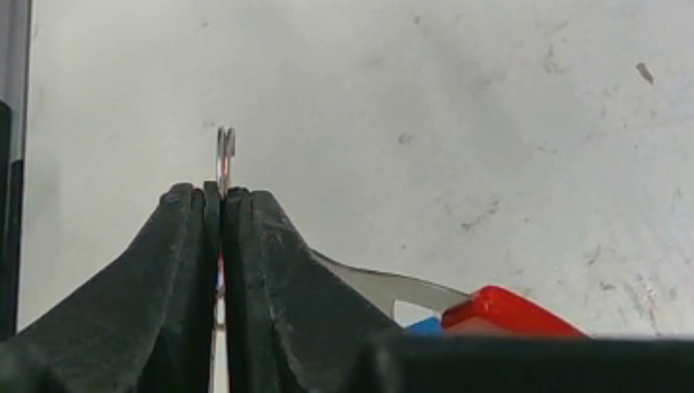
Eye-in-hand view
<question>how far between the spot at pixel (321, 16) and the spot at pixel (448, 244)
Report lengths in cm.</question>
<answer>17.9 centimeters</answer>
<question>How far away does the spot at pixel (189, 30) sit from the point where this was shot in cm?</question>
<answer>53.9 centimeters</answer>
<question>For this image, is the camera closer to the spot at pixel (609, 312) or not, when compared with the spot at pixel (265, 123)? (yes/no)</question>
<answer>Yes</answer>
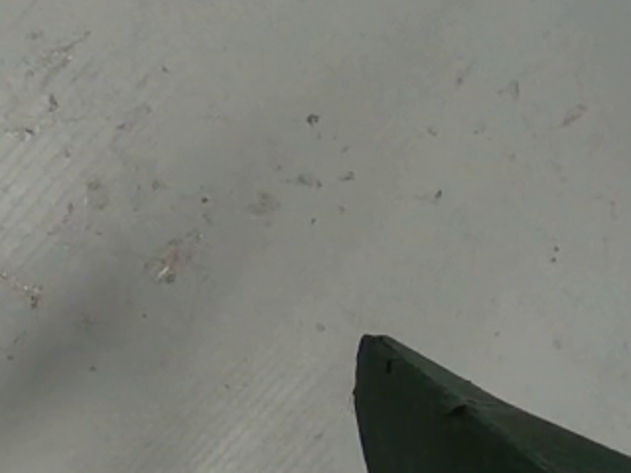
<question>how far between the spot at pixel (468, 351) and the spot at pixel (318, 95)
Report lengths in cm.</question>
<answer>10.1 centimeters</answer>
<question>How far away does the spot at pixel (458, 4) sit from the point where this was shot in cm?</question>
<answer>30.8 centimeters</answer>
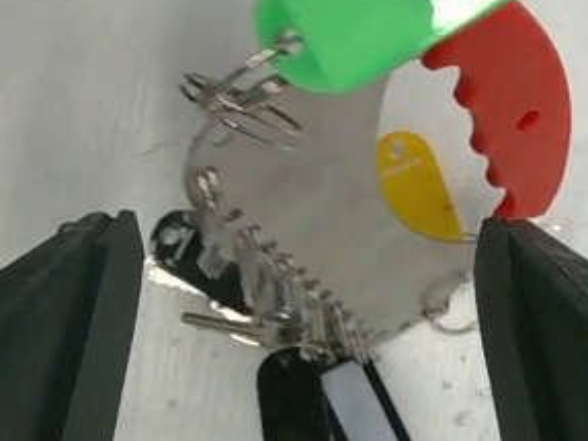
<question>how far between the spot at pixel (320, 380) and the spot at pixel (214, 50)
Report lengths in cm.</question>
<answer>12.1 centimeters</answer>
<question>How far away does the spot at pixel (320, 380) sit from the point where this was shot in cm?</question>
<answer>29.5 centimeters</answer>
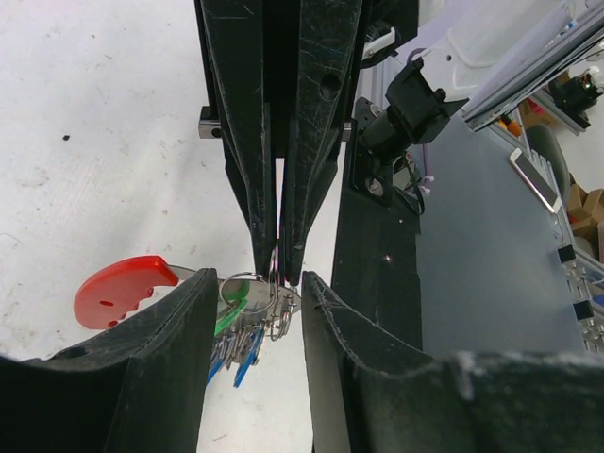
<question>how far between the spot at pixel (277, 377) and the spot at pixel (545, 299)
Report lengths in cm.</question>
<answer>54.2 centimeters</answer>
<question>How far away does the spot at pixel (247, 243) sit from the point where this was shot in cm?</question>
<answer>41.7 centimeters</answer>
